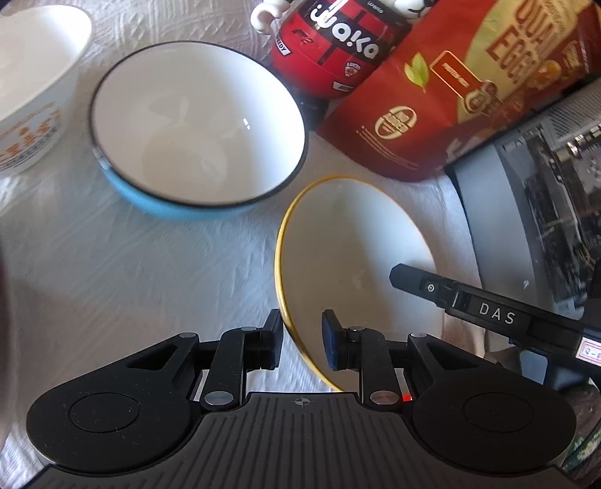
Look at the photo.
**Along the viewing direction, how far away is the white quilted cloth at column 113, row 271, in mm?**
153

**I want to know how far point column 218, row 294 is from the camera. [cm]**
18.7

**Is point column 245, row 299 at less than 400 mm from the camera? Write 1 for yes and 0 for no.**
1

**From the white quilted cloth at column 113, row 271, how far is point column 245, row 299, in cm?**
9.5

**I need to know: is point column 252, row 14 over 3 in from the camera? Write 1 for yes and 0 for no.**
1

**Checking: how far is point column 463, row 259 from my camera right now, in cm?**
32.6

